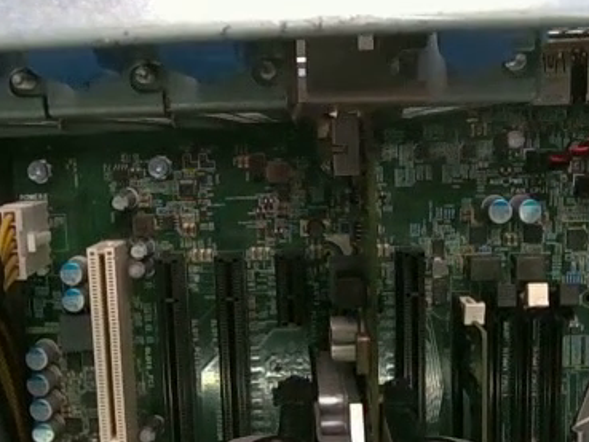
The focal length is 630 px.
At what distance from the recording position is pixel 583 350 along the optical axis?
21.7 cm

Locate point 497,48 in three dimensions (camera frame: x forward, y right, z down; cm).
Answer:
(9.4, 3.1, -2.6)

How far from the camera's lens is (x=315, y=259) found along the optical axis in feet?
0.71

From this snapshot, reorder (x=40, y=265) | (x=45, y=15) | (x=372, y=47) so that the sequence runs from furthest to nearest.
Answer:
(x=40, y=265) > (x=372, y=47) > (x=45, y=15)

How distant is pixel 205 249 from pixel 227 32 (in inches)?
6.27

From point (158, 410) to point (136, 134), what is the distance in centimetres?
9.7

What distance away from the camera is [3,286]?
181 millimetres

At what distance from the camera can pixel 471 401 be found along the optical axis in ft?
0.71

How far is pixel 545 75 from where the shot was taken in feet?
0.63

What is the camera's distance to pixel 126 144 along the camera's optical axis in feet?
0.70

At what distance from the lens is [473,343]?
0.21m

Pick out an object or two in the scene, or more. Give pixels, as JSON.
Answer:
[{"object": "gpu", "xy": [350, 288]}]

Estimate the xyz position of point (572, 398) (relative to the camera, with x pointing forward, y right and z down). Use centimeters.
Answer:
(21.9, 9.8, 6.2)

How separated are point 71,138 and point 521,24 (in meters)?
0.18

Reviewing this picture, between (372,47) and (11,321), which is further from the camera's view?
(11,321)

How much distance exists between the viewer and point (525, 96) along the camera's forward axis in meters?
0.10
